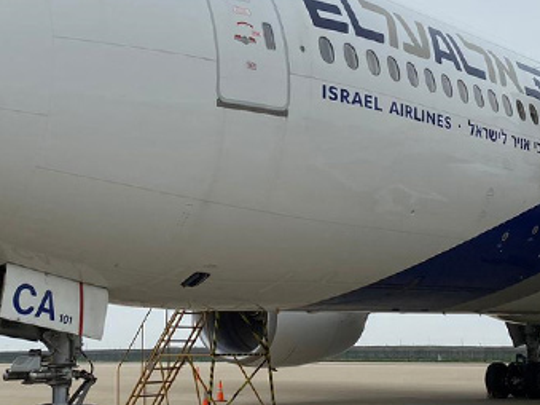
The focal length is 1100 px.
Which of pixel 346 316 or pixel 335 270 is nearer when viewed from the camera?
pixel 335 270

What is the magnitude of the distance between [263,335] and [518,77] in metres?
4.17

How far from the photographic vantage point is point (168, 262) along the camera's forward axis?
8.35 metres

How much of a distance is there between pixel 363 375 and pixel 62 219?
27.2m

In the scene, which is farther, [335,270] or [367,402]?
[367,402]

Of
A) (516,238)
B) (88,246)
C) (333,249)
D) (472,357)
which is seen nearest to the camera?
(88,246)

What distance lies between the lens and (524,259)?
12.2 m

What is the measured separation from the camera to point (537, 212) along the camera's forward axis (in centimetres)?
1181

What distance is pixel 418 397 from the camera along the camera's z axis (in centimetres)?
2086

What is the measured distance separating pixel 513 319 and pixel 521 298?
4.55m

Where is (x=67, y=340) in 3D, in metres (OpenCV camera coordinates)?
(-1.56, 1.06, 8.37)

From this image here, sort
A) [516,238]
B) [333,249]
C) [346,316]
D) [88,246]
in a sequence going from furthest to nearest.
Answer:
[346,316] > [516,238] > [333,249] > [88,246]

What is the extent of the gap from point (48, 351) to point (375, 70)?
3.62m

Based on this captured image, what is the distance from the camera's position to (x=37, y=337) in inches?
335

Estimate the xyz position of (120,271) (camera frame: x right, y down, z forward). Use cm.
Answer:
(-113, 53, 826)

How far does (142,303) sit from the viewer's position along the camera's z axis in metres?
9.31

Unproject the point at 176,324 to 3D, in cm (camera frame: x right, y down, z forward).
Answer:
(-113, 147, 1313)

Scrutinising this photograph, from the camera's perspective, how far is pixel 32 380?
326 inches

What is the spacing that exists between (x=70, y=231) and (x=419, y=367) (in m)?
36.9

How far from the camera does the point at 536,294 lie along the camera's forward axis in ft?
44.6

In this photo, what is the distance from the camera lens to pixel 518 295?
13.3 m

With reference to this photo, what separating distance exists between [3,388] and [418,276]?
64.1ft

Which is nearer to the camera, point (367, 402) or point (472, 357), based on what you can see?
point (367, 402)
